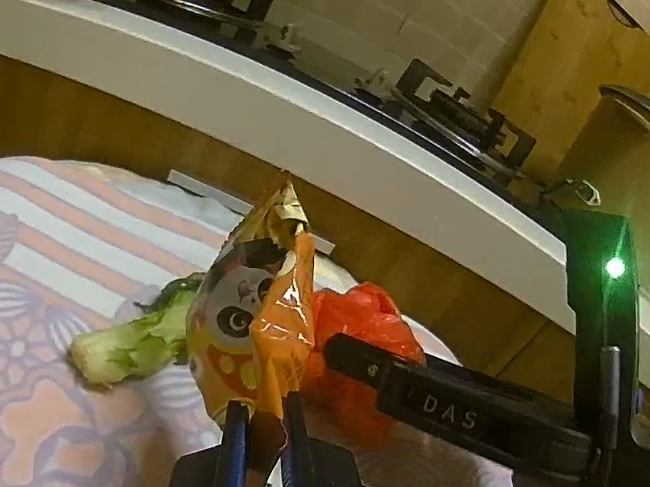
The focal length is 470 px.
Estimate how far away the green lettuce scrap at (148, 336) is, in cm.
22.0
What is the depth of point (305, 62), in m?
0.435
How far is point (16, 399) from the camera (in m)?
0.180
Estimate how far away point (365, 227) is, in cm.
36.8
